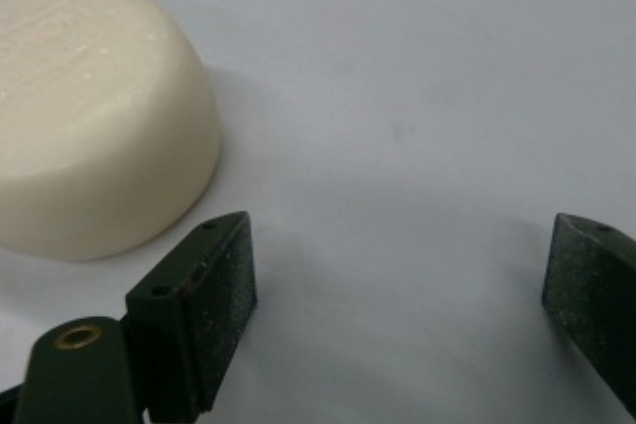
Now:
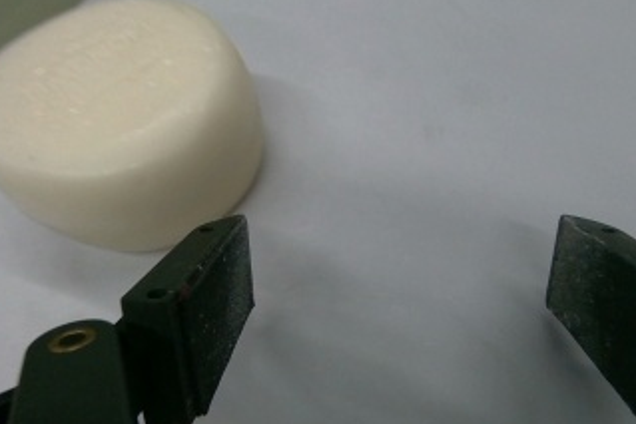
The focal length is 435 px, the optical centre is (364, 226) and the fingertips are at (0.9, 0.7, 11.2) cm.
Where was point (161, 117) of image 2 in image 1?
[98, 111]
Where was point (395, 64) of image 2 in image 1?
[364, 60]
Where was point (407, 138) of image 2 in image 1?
[378, 137]
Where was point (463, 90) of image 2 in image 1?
[436, 88]
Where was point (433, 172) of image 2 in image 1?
[407, 172]
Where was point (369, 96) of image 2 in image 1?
[337, 92]
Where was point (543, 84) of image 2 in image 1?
[521, 84]
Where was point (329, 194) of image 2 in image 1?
[295, 195]
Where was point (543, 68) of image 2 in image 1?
[520, 68]
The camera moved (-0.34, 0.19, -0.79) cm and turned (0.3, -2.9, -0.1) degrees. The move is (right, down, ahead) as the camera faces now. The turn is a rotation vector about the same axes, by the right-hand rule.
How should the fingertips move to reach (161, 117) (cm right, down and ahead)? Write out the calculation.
Match in image 1: (98, 111)
Lens distortion: small
Corrected for the turn = (98, 111) rotated by (-0.3, 2.9, 0.1) degrees = (128, 116)
Parallax in x = 128 - 161 = -33 px
Pixels from centre = 128 - 364 = -236 px
Depth = (focal length * move right - pixels from centre * move ahead) / parallax = (435 * (-0.34) - (-236) * (-0.79)) / (-33) = (-147.9 - 186.44) / (-33) = -334.34 / (-33) = 10.1 cm
Right of the camera = (x - centre x) * depth / focal length = (161 - 364) * 10.1 / 435 = -4.7 cm
Down from the camera = (y - centre y) * depth / focal length = (117 - 226) * 10.1 / 435 = -2.5 cm
Offset = (right, down, depth) - fingertips = (-4.7, -2.5, 10.1) - (0.9, 0.7, 11.2) = (-5.6, -3.2, -1.1) cm
Between the fingers? no
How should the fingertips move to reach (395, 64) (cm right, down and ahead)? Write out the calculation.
Match in image 1: (364, 60)
Lens distortion: small
Corrected for the turn = (364, 60) rotated by (-0.3, 2.9, 0.1) degrees = (386, 62)
Parallax in x = 386 - 395 = -9 px, too small to triangulate
Depth by eye ≈ 15.0 cm
Right of the camera = (x - centre x) * depth / focal length = (395 - 364) * 15.0 / 435 = 1.1 cm
Down from the camera = (y - centre y) * depth / focal length = (64 - 226) * 15.0 / 435 = -5.6 cm
Offset = (right, down, depth) - fingertips = (1.1, -5.6, 15.0) - (0.9, 0.7, 11.2) = (0.2, -6.3, 3.8) cm
Between the fingers? no
